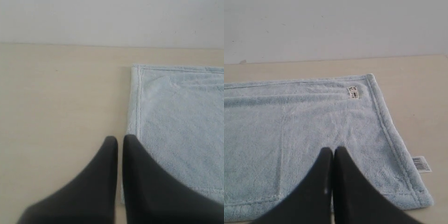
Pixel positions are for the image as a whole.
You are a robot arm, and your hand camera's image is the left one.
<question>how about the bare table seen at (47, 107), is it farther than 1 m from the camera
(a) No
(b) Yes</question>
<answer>a</answer>
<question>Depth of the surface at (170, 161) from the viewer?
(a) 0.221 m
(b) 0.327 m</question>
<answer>b</answer>
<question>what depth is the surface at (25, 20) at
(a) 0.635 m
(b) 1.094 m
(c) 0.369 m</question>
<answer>a</answer>
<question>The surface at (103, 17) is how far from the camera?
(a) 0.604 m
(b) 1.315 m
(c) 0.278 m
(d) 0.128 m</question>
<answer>a</answer>
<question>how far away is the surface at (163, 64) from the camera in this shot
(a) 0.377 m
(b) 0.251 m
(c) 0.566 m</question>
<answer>c</answer>
